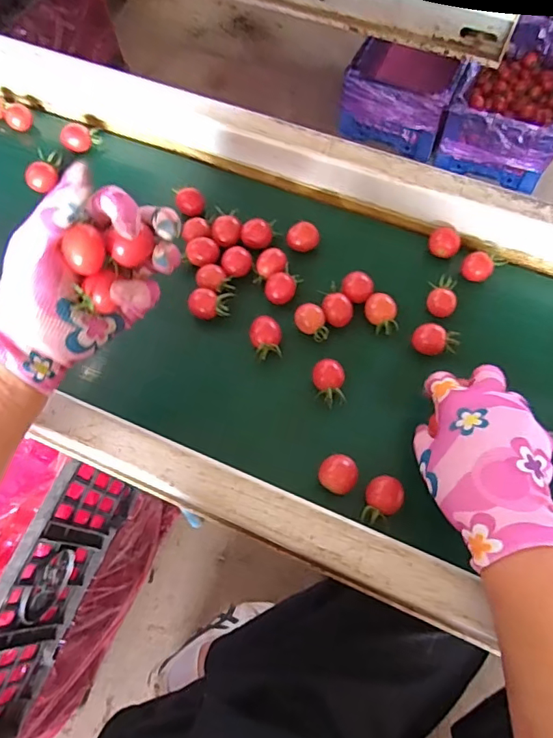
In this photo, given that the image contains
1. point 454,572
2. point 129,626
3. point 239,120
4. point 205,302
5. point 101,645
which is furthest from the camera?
point 129,626

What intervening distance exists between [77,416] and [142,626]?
61.8 cm

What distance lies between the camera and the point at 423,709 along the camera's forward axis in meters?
0.498

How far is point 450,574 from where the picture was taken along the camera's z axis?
334 millimetres

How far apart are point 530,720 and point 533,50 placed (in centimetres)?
146.2

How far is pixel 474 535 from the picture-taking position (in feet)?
1.016

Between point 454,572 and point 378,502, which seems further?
point 378,502

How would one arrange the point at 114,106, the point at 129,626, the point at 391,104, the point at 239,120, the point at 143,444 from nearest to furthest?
the point at 143,444, the point at 239,120, the point at 114,106, the point at 129,626, the point at 391,104

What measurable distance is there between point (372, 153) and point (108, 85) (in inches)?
12.06

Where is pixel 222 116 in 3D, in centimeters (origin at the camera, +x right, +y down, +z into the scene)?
(-5.6, -26.1, 52.3)

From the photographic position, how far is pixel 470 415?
0.342 meters

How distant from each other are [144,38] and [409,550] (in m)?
1.590

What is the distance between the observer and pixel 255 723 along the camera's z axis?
42.0cm

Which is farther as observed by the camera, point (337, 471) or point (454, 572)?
point (337, 471)

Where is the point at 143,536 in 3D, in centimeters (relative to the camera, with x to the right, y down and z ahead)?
(-20.2, 25.5, 76.8)

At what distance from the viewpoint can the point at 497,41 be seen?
3.143 feet

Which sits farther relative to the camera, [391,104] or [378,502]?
[391,104]

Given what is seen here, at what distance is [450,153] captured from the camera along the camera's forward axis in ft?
3.877

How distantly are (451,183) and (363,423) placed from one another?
24.1 centimetres

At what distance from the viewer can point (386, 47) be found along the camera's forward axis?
1.350m

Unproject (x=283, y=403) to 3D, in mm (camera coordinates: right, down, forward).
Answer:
(6, 32, 464)

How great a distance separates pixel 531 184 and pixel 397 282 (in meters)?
0.876

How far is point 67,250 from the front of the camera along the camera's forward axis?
0.320 metres
